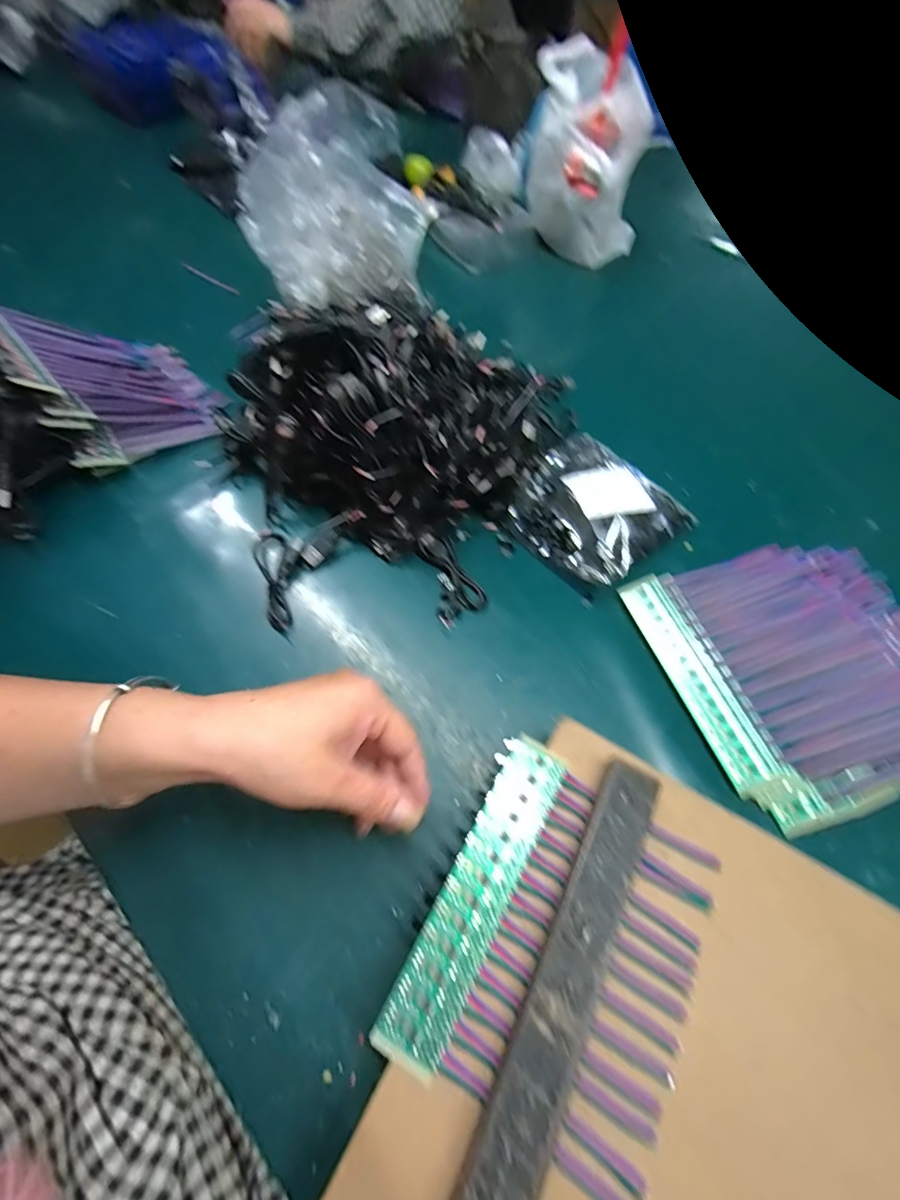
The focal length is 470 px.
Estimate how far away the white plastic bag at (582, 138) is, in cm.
60.3
